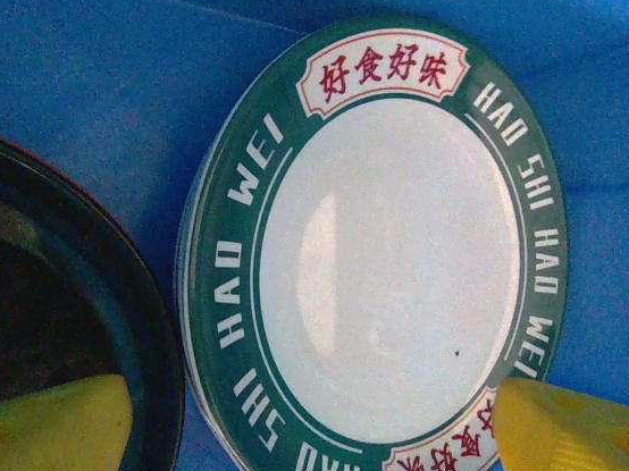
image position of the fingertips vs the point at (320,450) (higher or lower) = Higher
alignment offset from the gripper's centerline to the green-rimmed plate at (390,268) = Right by 32 millimetres / down by 21 millimetres
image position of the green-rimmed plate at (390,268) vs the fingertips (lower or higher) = Higher
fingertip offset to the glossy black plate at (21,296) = Left by 76 millimetres / up by 8 millimetres / forward by 26 millimetres
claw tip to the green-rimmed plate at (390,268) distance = 99 millimetres
